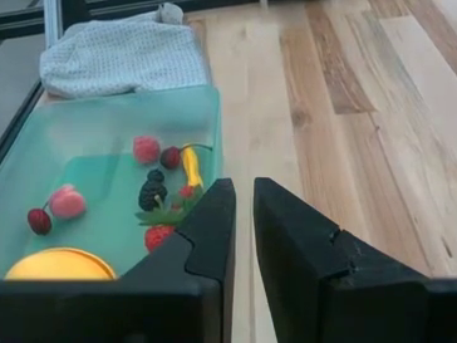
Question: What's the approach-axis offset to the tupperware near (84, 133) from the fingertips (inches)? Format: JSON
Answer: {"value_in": 11.7}

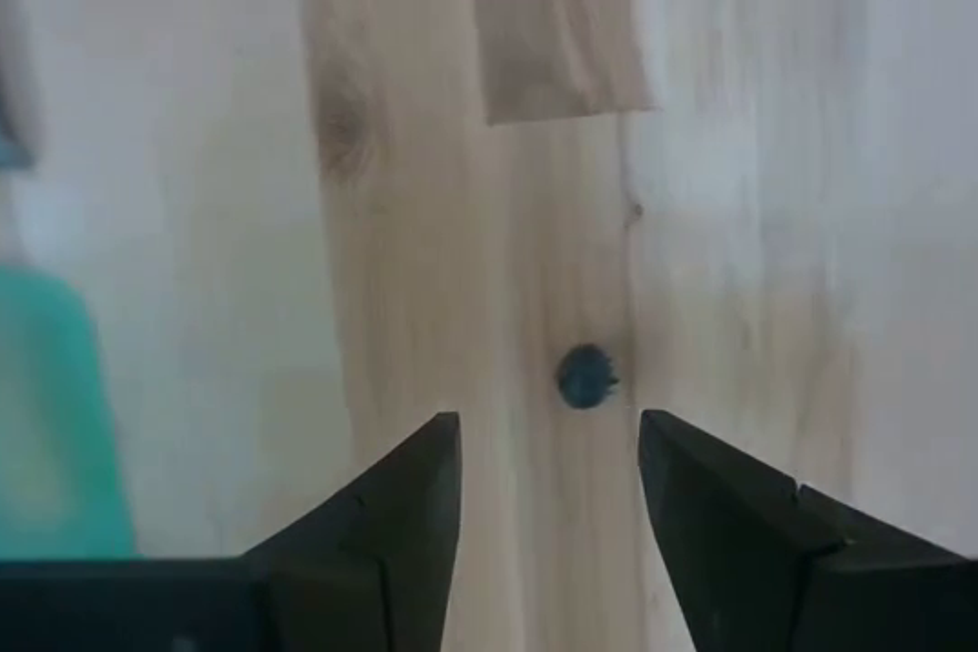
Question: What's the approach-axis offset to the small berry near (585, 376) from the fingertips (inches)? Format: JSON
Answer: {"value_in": 1.7}

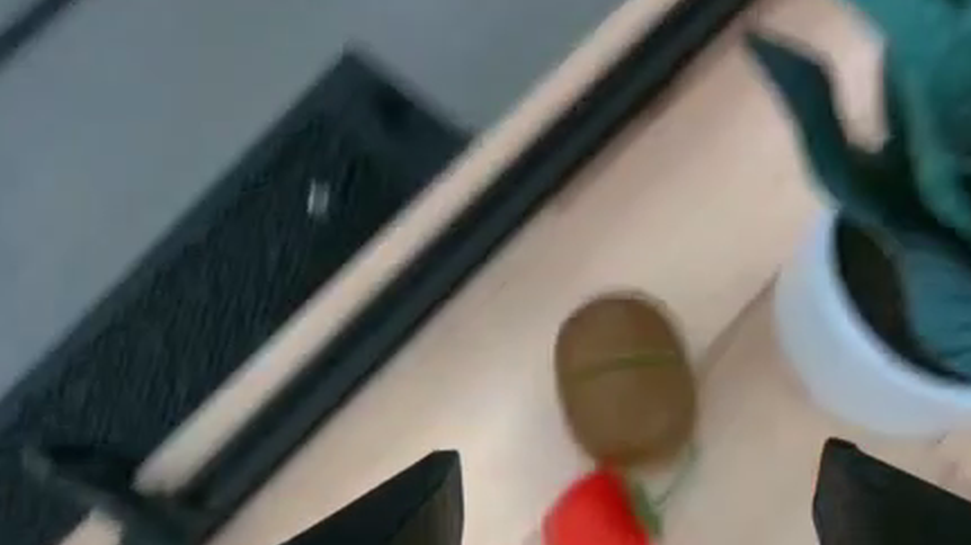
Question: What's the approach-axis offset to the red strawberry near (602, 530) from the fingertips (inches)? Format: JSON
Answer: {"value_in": 4.8}

